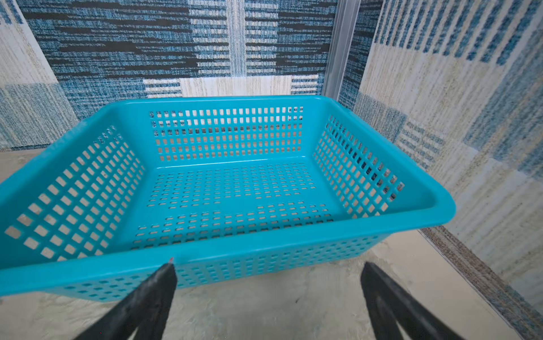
The approach depth from the fingertips to the blue basket at (189, 175) is about 22 centimetres.
Compared with the jaws, the blue basket at (189, 175) is off to the left.
